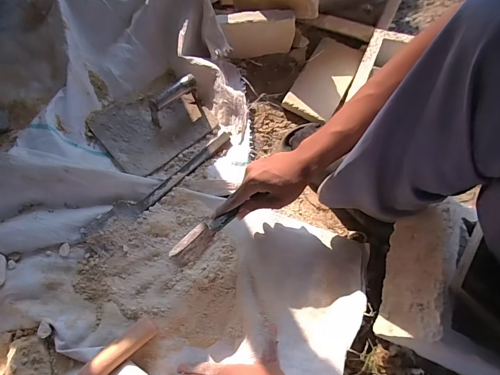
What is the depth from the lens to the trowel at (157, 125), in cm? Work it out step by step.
Edge pixels: (103, 148), (203, 110)
True size across the view ≈ 20.4 cm
Apparent size = √((203 − 103)² + (148 − 110)²) = 107 px
Focal length ≈ 320 px
Depth = focal length × true size / apparent size = 320 × 20.4 / 107 = 61.0 cm
